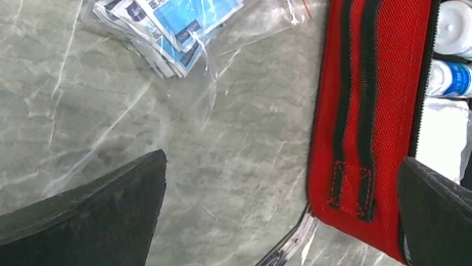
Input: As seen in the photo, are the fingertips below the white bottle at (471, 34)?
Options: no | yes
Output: yes
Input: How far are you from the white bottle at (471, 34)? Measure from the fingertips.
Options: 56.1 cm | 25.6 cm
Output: 25.6 cm
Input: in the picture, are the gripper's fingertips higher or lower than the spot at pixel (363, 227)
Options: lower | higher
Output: higher
